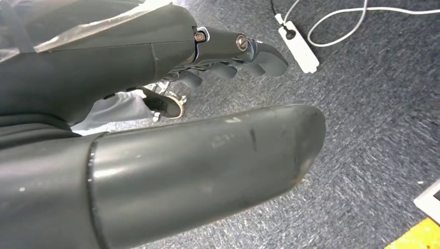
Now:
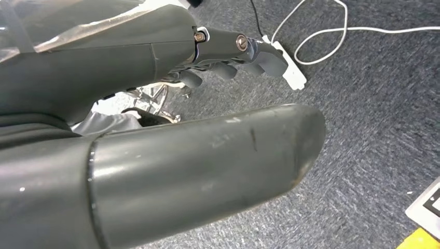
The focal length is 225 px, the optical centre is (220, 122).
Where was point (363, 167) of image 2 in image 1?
[373, 155]
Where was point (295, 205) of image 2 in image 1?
[300, 190]
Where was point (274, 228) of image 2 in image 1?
[278, 211]
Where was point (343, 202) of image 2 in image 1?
[350, 189]
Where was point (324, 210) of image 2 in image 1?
[329, 196]
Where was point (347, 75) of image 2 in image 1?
[363, 59]
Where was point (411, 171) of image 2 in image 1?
[423, 161]
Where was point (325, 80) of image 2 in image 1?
[339, 64]
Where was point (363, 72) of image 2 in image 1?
[380, 56]
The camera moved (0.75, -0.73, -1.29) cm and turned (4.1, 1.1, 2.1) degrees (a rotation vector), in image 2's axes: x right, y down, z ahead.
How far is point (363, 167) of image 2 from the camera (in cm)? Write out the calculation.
Match in image 1: (373, 155)
Lens distortion: small
With the camera's turn undone = (373, 155) rotated by (-4.1, -1.1, -2.1) degrees = (370, 166)
Shift in x = 370 − 363 = 7 px, too small to triangulate
Estimated depth ≈ 50.9 cm
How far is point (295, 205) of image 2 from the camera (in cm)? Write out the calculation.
Match in image 1: (300, 190)
Lens distortion: small
With the camera's turn undone = (300, 190) rotated by (-4.1, -1.1, -2.1) degrees = (300, 204)
Shift in x = 300 − 295 = 5 px, too small to triangulate
Estimated depth ≈ 56.0 cm
